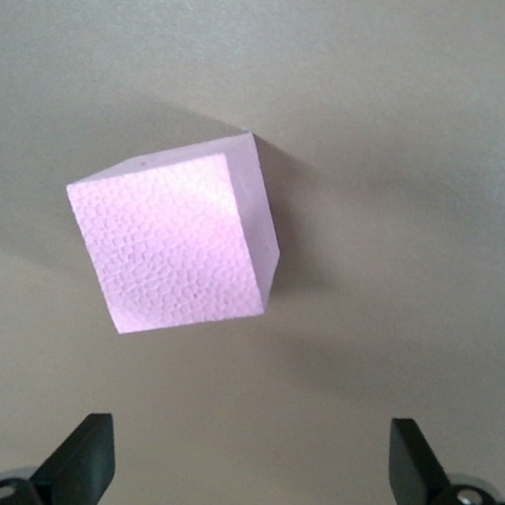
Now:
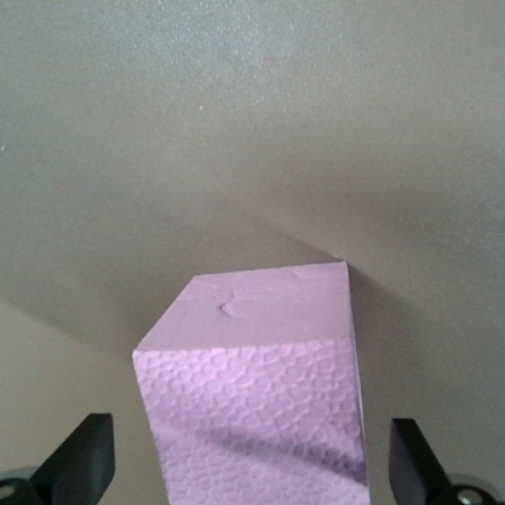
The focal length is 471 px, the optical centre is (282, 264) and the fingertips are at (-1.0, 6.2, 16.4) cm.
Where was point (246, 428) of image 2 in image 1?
[158, 240]
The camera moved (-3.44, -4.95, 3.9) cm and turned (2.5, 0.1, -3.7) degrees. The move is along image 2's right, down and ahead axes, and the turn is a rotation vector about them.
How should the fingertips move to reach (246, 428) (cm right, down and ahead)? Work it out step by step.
In image 1: (158, 240)
Lens distortion: small
Corrected for the turn = (158, 240) rotated by (-2.5, -0.1, 3.7) degrees = (158, 253)
Disparity in y = 253 - 428 = -175 px
Pixels from centre = 253 - 264 = -11 px
Depth = (focal length · move down - pixels from centre · move ahead) / disparity = (471 · (-4.95) - (-11) · 3.9) / (-175) = (-2331.45 - (-42.9)) / (-175) = -2288.55 / (-175) = 13.1 cm
Right of the camera = (x - centre x) · depth / focal length = (246 - 282) · 13.1 / 471 = -1.0 cm
Down from the camera = (y - centre y) · depth / focal length = (428 - 264) · 13.1 / 471 = 4.6 cm
Offset = (right, down, depth) - fingertips = (-1.0, 4.6, 13.1) - (-1.0, 6.2, 16.4) = (0.0, -1.6, -3.3) cm
Between the fingers? no
